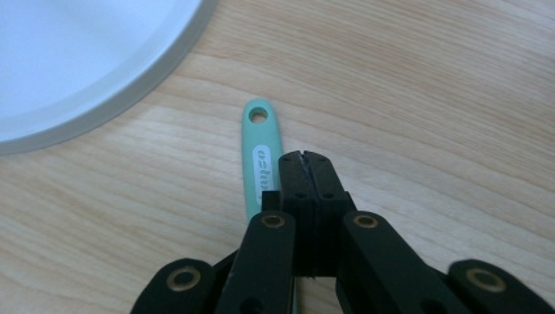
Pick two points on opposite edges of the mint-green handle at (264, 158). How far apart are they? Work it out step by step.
Actual size ≈ 1.3 cm
Edges: (243, 160), (279, 158)
Apparent size = sqrt((279 - 243)^2 + (160 - 158)^2) = 36 px
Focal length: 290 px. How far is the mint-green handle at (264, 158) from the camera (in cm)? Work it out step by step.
Distance from the camera = focal length * actual size / apparent size = 290 * 1.3 / 36 = 10.5 cm
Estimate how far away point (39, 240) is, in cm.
11.8
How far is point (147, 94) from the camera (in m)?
0.134
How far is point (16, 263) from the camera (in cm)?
11.6
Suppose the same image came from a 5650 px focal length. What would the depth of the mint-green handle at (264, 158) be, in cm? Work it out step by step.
Distance from the camera = focal length * actual size / apparent size = 5650 * 1.3 / 36 = 204.0 cm
